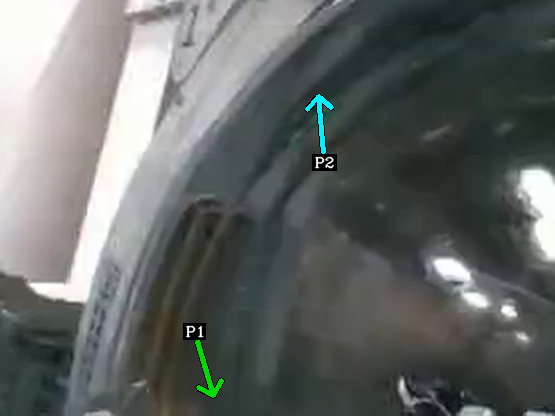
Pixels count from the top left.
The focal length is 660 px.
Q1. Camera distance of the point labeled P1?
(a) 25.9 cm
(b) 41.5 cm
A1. (b) 41.5 cm

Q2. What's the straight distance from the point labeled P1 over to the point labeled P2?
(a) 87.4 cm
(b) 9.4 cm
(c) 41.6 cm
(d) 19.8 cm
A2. (d) 19.8 cm

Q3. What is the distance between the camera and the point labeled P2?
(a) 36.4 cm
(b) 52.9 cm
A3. (a) 36.4 cm

